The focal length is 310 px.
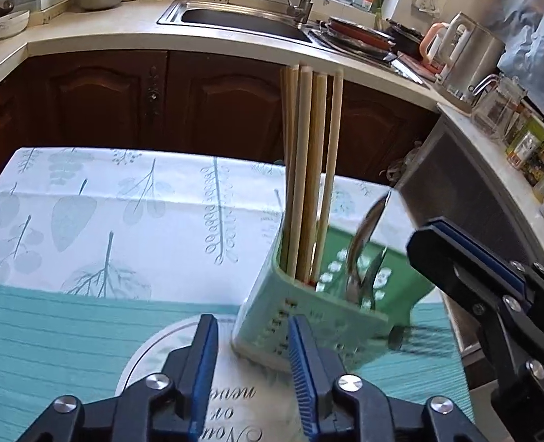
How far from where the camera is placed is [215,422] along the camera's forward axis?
0.769 ft

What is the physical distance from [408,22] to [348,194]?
3.708ft

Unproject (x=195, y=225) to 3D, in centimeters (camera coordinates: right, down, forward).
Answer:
(-9.4, 0.4, 37.5)

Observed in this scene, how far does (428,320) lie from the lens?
1.234 ft

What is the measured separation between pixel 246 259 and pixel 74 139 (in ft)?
2.157

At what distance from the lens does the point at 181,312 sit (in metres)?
0.298

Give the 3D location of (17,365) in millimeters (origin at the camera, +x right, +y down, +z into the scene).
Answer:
(-245, 135, 200)

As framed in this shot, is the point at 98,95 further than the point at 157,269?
Yes

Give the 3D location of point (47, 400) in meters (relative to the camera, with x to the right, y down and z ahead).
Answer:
(-0.204, 0.161, 0.192)

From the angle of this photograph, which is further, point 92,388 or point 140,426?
point 92,388

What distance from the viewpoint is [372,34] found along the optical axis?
0.808 metres

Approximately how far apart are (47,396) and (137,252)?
189 millimetres

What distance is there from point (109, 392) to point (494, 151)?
0.972 meters

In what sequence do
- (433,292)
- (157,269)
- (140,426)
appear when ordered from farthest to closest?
(433,292) > (157,269) > (140,426)

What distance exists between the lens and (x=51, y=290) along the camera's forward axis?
263 mm

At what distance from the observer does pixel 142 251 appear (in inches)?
12.96

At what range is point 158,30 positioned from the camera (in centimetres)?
57.3

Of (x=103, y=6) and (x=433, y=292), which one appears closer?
(x=433, y=292)

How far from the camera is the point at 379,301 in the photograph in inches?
10.76

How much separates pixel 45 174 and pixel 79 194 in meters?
0.079

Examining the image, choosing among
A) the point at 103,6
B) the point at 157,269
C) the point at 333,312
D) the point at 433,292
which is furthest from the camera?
the point at 103,6

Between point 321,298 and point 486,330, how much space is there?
10.2cm

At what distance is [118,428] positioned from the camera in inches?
2.33
